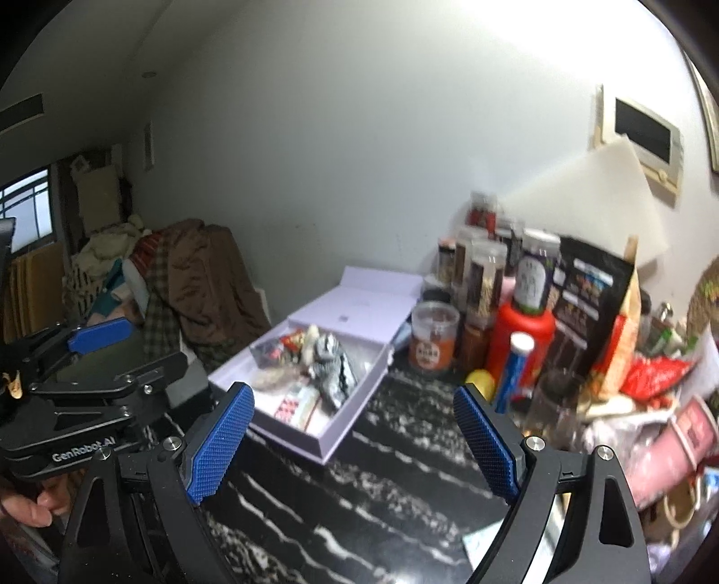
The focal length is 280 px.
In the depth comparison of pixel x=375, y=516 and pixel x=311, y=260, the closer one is pixel x=375, y=516.
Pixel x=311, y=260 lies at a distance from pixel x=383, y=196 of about 13in.
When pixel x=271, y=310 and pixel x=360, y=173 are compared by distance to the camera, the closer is pixel x=360, y=173.
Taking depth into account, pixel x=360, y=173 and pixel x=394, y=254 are 9in apart.
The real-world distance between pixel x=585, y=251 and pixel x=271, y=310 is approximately 41in.
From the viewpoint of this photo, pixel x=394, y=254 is 27in away.
